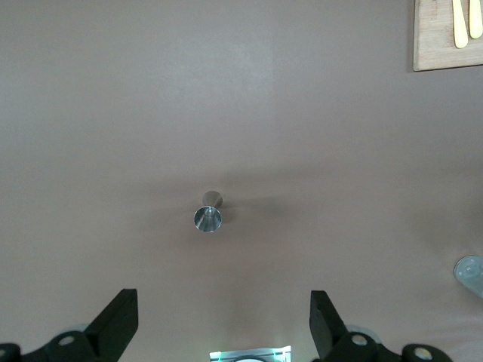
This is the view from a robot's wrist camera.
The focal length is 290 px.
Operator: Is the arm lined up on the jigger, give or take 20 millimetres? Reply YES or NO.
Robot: NO
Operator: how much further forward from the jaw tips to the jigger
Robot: 341 millimetres
